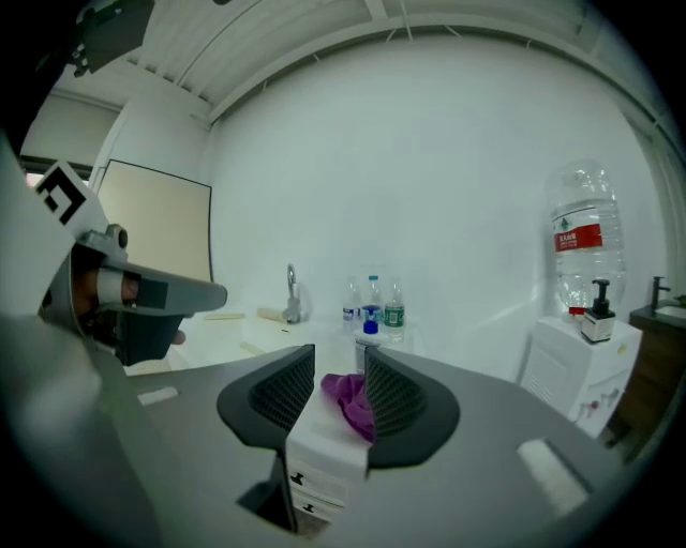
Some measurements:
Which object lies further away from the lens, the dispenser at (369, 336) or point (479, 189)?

point (479, 189)

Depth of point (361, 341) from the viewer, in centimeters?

approximately 31.1 cm

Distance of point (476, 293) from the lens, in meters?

approximately 0.471 m

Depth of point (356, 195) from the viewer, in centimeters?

approximately 64.3 cm

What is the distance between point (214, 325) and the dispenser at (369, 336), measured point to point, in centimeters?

approximately 76.2 cm

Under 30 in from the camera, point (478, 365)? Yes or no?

yes

